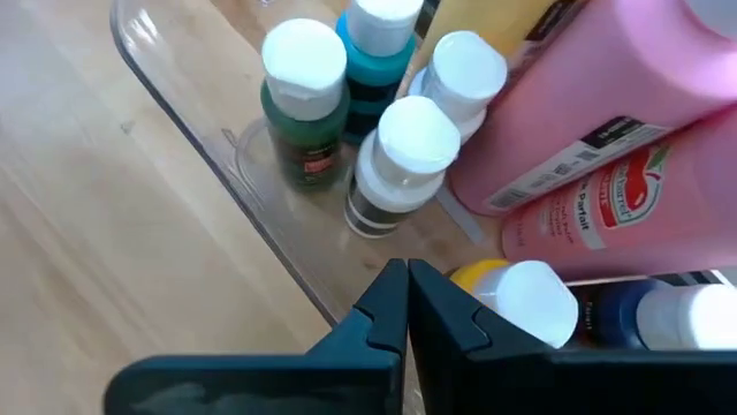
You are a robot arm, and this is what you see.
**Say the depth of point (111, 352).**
Roughly 0.177 m from the viewpoint.

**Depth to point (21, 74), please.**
Roughly 0.204 m from the viewpoint.

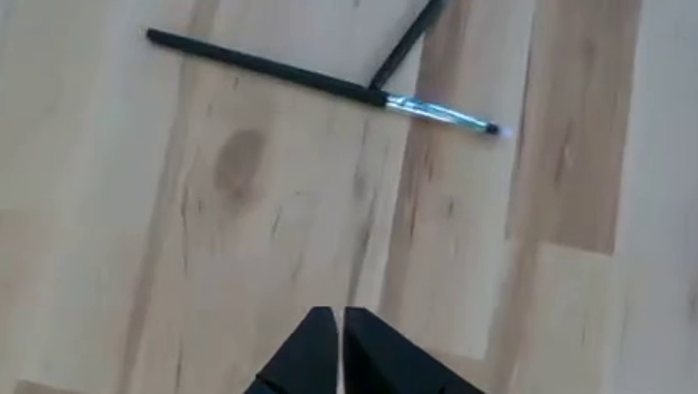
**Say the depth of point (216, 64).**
Roughly 0.228 m from the viewpoint.

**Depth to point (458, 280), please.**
Roughly 0.218 m from the viewpoint.

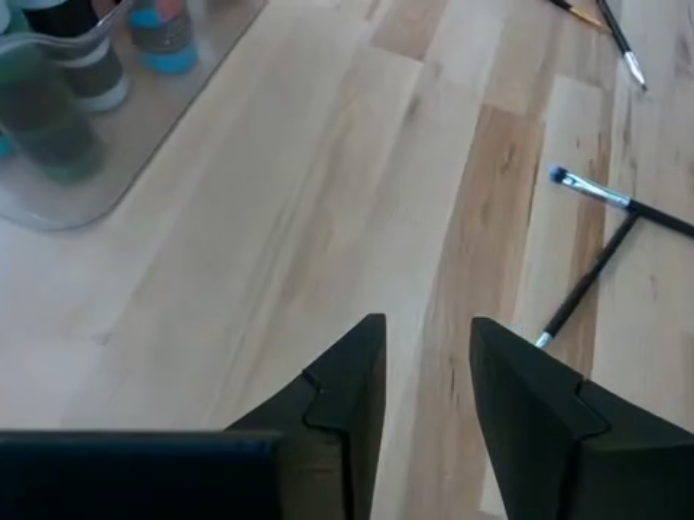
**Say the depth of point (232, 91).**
Roughly 0.284 m from the viewpoint.

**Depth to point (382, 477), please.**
Roughly 0.196 m from the viewpoint.

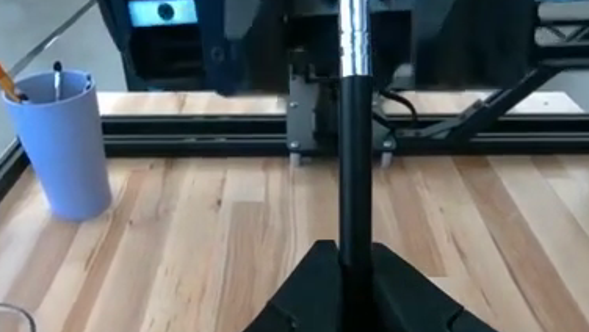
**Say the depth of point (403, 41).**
Roughly 0.184 m from the viewpoint.

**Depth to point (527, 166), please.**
Roughly 0.593 m from the viewpoint.

